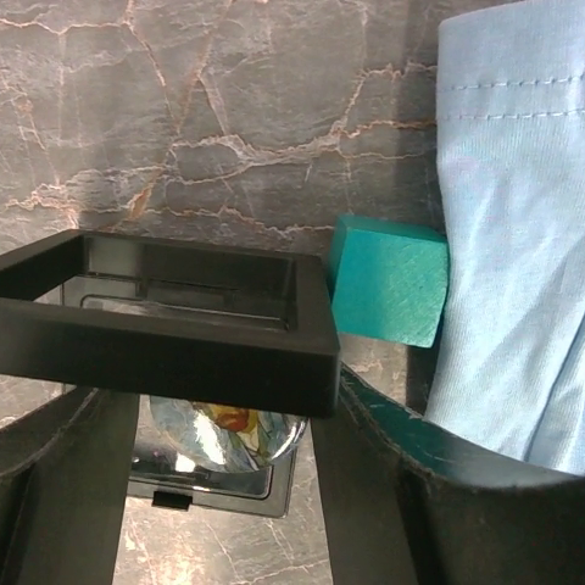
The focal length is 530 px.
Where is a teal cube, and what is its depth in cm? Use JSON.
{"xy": [389, 256], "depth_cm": 11.7}
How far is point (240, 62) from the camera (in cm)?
13.2
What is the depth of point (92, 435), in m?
0.090
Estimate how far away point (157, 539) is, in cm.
17.6
